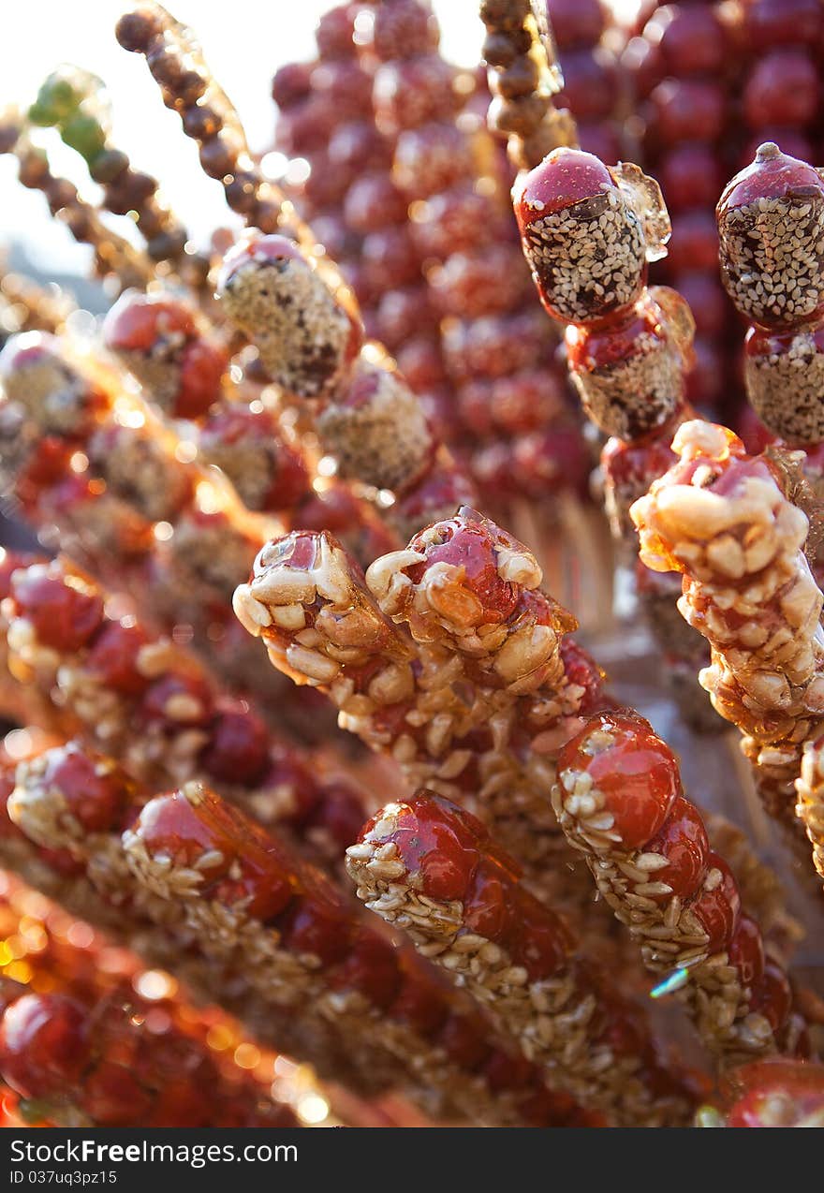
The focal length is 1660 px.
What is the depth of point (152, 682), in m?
0.46
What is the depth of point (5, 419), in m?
0.50
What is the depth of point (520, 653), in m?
0.34
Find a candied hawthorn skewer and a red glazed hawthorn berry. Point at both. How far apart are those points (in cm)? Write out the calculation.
Candied hawthorn skewer: at (618, 345), depth ≈ 37.2 cm
Red glazed hawthorn berry: at (626, 772), depth ≈ 33.7 cm
Gap across the image ≈ 9.2 cm
Depth gap = 37.2 - 33.7 = 3.5 cm
Straight-line distance = sqrt(gap across the image^2 + depth gap^2) = sqrt(9.2^2 + 3.5^2) = 9.8 cm
